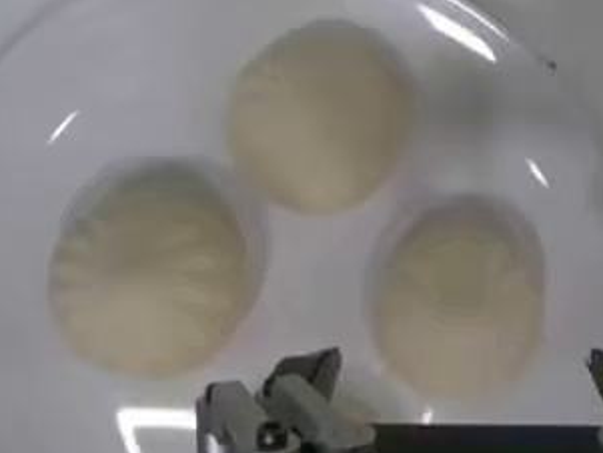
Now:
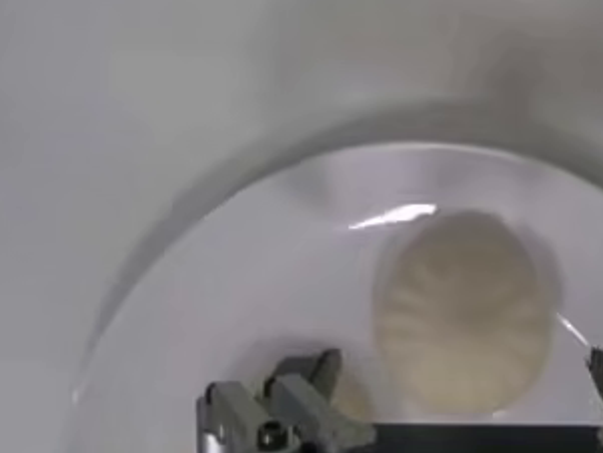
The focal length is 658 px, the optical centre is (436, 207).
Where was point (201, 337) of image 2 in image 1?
[51, 170]
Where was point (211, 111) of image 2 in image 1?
out of view
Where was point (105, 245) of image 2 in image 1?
out of view
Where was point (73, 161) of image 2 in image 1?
out of view
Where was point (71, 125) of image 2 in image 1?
out of view
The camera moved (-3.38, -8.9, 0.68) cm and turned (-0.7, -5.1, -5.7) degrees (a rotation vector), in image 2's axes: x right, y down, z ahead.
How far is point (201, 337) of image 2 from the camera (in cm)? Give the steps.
Match in image 1: (51, 170)
Lens distortion: small
With the camera's turn undone = (51, 170) rotated by (0.7, 5.1, 5.7) degrees = (131, 130)
Parallax in y = 130 - 337 = -207 px
Pixels from centre = 130 - 207 = -77 px
Depth = (focal length · move down - pixels from centre · move ahead) / parallax = (658 · (-8.9) - (-77) · 0.68) / (-207) = (-5856.2 - (-52.36)) / (-207) = -5803.84 / (-207) = 28.0 cm
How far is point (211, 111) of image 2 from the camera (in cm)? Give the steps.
Match in image 1: out of view, so can't triangulate
Estimated depth ≈ 29.1 cm
